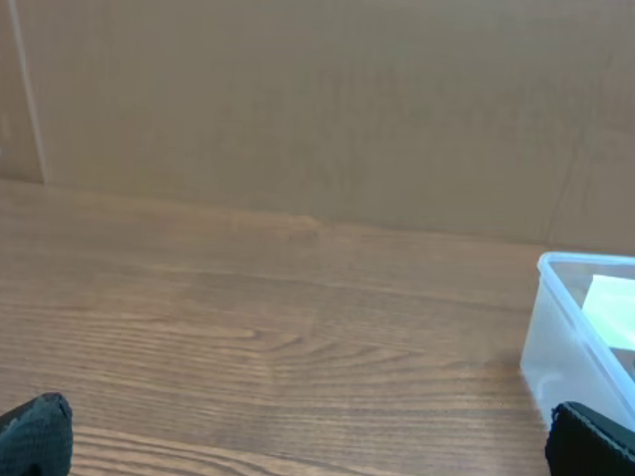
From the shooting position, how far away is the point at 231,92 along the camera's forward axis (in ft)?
1.87

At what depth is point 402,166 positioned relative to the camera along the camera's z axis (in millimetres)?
591

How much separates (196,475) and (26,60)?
53.6 centimetres

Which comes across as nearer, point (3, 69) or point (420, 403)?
point (420, 403)

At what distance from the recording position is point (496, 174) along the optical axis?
585mm

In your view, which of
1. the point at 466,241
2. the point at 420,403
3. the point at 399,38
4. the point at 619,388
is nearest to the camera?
the point at 619,388

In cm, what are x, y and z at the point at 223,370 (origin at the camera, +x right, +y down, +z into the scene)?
(-7.0, 10.0, 36.3)

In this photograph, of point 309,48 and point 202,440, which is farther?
point 309,48

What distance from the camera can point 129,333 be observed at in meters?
0.39

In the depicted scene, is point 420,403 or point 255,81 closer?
point 420,403

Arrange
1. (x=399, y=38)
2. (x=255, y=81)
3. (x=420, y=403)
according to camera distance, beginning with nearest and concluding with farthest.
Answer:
(x=420, y=403), (x=399, y=38), (x=255, y=81)

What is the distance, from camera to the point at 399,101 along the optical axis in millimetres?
556

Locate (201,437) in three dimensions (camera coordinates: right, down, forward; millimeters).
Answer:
(-74, 128, 307)

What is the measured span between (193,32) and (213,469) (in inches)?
17.93

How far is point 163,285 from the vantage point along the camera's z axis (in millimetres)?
463

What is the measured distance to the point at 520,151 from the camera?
569 millimetres

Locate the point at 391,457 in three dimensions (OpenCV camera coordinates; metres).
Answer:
(0.047, 0.140, 0.306)

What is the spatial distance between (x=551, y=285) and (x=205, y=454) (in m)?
0.25

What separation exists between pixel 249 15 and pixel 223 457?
0.45 metres

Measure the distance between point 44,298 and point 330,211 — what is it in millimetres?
339

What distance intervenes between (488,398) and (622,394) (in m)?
0.13

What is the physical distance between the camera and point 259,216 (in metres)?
0.62

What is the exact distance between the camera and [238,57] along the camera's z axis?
55.2 cm
